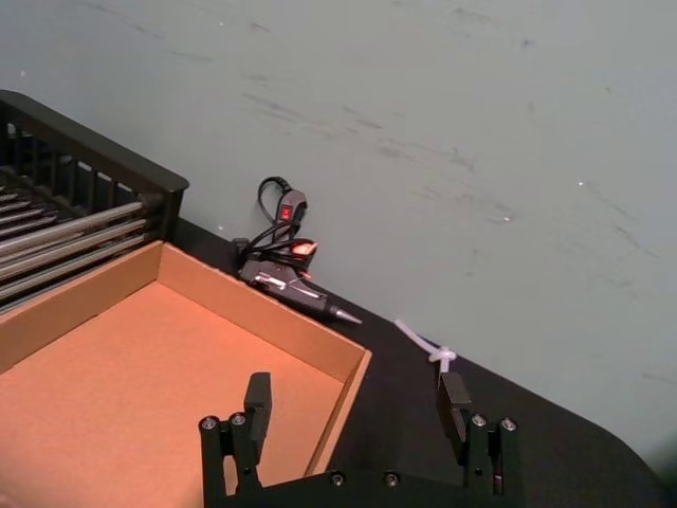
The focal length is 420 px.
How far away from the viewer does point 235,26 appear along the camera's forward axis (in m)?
0.38

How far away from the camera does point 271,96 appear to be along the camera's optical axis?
1.288 ft

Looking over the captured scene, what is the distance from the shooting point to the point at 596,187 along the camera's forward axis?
1.096 feet

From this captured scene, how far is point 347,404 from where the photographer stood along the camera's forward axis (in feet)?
0.88

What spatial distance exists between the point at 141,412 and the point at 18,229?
0.681 feet

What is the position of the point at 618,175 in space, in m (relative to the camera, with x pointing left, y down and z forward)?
(-0.219, -0.067, 0.326)

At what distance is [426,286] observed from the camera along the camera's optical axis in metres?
0.41

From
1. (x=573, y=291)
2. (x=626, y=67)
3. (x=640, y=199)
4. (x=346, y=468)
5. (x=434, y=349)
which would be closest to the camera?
(x=346, y=468)

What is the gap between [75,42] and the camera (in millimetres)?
447

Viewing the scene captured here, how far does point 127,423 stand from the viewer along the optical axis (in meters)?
0.25

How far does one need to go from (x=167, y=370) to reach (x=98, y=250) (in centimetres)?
10.0

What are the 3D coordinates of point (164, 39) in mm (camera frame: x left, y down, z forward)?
(176, -219, 410)

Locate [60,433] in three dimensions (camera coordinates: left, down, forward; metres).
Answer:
(0.156, 0.096, 0.229)

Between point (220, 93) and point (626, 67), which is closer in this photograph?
point (626, 67)

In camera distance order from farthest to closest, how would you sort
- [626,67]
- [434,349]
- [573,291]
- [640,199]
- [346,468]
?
1. [434,349]
2. [573,291]
3. [640,199]
4. [626,67]
5. [346,468]

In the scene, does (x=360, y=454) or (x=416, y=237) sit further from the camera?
(x=416, y=237)

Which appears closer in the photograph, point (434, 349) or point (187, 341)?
point (187, 341)

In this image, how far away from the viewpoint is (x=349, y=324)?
0.41 metres

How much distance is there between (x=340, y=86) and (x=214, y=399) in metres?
0.28

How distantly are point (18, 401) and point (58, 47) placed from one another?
40.7 centimetres

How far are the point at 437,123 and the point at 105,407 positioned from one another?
32.2 cm

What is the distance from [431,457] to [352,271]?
191 mm

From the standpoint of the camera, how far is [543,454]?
0.35 m
